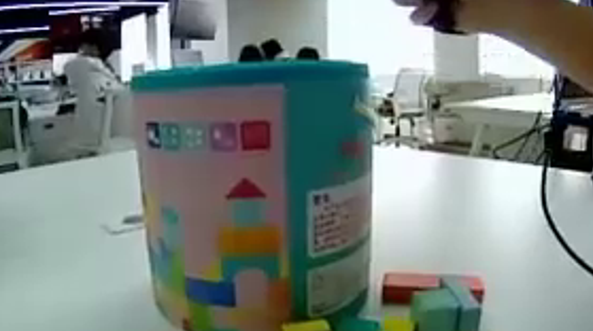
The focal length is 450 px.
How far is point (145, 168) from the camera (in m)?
0.330
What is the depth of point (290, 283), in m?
0.310
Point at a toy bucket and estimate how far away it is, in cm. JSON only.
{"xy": [256, 149], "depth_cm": 28.6}
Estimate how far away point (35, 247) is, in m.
0.513
